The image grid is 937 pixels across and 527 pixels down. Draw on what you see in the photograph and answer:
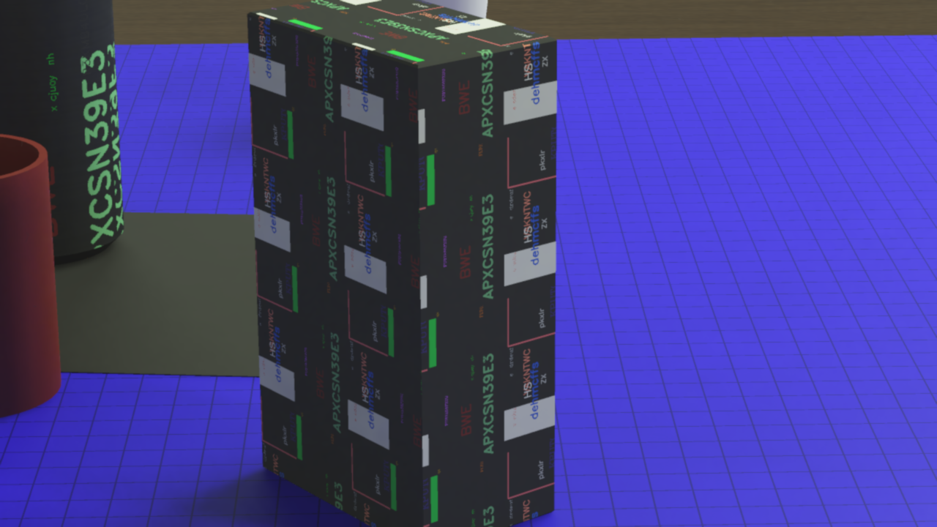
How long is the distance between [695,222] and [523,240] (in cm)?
35.9

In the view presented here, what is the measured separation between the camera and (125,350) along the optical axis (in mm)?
1021

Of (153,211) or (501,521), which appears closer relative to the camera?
(501,521)

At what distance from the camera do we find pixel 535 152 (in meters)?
0.824

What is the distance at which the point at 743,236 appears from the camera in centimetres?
115.8

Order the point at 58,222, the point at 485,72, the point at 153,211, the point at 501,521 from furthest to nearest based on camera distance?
1. the point at 153,211
2. the point at 58,222
3. the point at 501,521
4. the point at 485,72

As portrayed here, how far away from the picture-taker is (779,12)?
199.72 inches

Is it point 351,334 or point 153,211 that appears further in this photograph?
point 153,211

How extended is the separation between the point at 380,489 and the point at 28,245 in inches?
7.25

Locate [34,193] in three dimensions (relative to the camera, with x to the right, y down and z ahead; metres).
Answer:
(-0.162, -0.026, 0.943)

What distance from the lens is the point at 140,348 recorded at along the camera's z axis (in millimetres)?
1023

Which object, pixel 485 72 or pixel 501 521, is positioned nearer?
pixel 485 72

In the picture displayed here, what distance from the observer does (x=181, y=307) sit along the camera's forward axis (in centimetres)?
106.9

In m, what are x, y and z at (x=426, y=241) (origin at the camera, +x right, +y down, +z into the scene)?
(-0.013, -0.007, 0.804)

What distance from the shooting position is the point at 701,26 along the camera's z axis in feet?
16.267

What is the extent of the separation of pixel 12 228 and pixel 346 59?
7.33 inches

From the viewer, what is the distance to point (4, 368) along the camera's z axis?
0.949 metres

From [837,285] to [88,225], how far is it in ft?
1.082

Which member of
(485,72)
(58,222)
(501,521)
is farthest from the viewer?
(58,222)

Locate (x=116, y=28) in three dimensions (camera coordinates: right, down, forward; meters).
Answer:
(-0.693, -0.461, 4.967)

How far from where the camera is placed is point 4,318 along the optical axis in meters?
0.944

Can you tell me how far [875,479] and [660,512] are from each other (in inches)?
3.27
